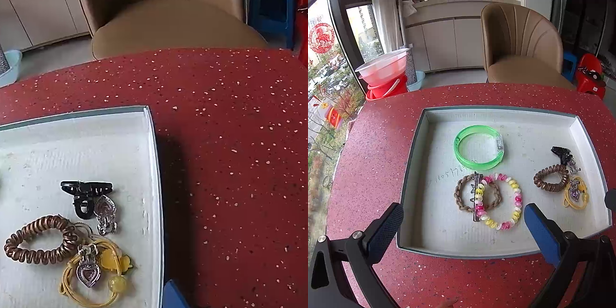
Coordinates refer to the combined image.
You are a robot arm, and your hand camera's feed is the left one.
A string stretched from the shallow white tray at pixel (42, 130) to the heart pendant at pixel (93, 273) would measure 15.3 centimeters.
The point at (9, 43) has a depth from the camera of 135.7 centimeters.
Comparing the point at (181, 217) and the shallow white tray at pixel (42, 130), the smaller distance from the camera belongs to the point at (181, 217).
